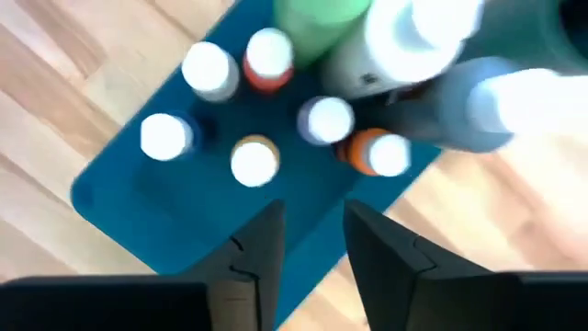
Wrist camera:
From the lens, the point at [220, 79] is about 17.7 centimetres away.
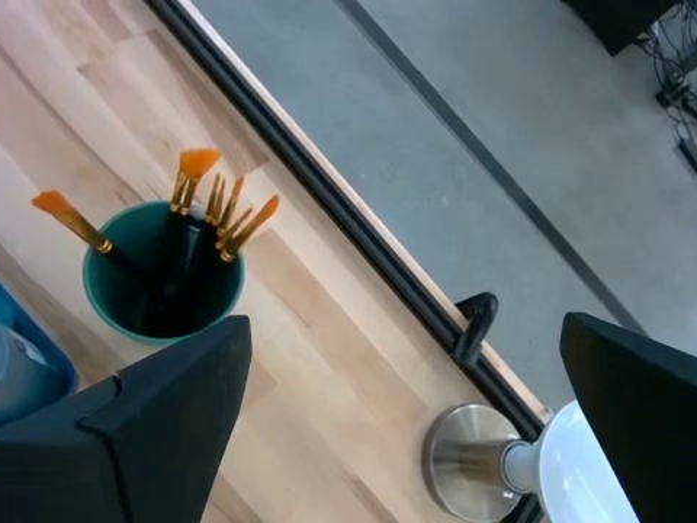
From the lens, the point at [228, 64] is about 47.1 centimetres away.
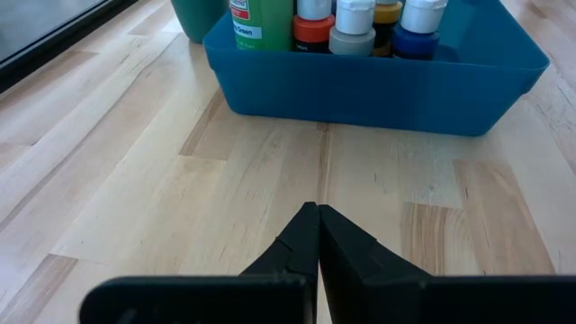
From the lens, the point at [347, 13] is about 19.5 centimetres away.
